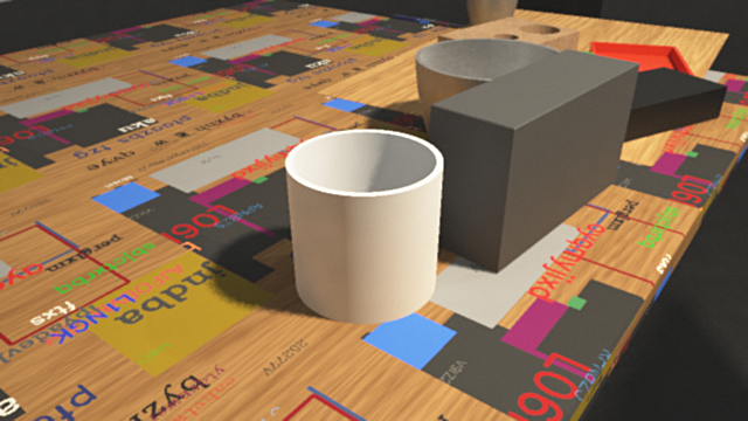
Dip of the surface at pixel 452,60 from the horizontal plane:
83°
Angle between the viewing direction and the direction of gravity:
61°
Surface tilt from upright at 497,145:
0°
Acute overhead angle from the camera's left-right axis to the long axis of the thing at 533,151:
47°
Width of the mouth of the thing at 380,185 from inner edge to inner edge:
89 mm
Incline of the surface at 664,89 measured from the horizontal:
0°
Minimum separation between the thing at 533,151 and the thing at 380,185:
18 mm
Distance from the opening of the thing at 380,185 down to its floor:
82 mm
